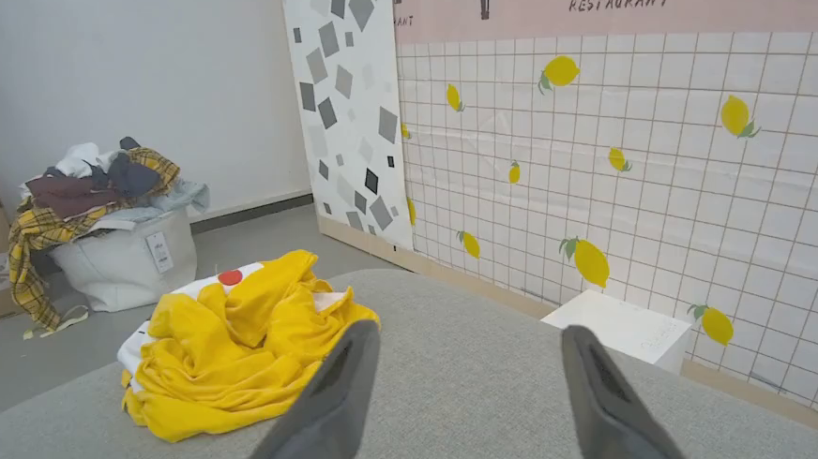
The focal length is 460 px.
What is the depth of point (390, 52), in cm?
114.1
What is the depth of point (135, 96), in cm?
157.3
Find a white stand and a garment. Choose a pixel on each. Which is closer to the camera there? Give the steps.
White stand: pixel (633, 330), depth ≈ 84.2 cm
Garment: pixel (246, 339), depth ≈ 39.2 cm
Depths: 39.2 < 84.2
Closer to the camera: garment
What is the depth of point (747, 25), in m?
0.635
